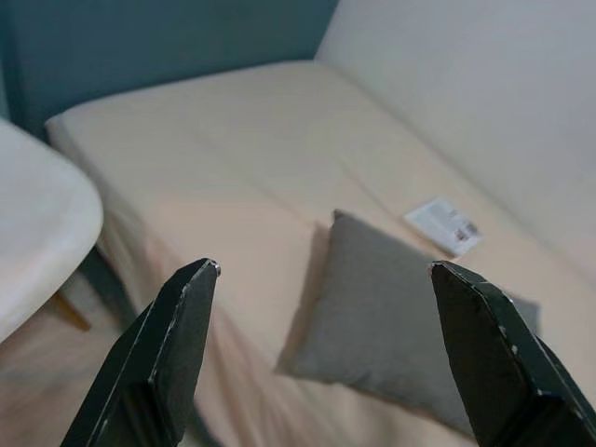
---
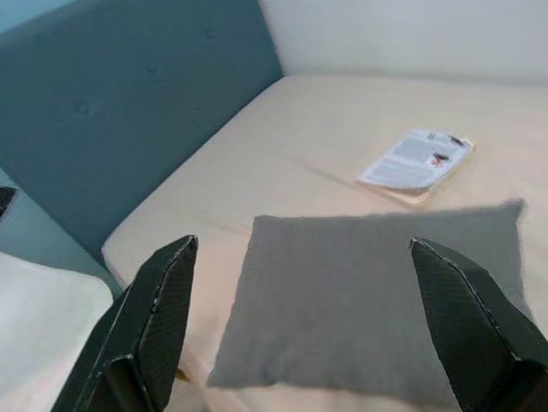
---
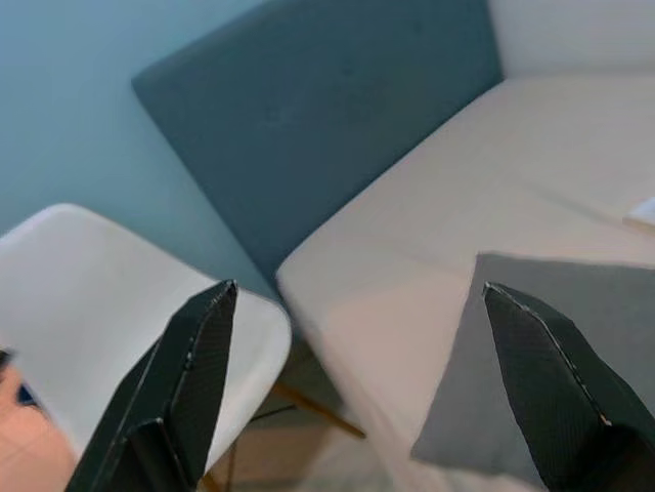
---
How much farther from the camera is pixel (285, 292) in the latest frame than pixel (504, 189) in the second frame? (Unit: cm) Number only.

31.6

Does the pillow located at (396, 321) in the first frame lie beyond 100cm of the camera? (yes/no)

No.

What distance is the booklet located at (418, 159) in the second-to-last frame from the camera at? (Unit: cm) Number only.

70.5

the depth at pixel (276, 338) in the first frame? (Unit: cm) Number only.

52.8

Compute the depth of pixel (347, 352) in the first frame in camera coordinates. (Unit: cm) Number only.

47.9

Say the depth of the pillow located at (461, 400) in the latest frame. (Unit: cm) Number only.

43.8

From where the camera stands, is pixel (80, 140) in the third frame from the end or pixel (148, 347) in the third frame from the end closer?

pixel (148, 347) in the third frame from the end

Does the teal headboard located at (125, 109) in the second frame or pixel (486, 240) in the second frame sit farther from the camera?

teal headboard located at (125, 109) in the second frame

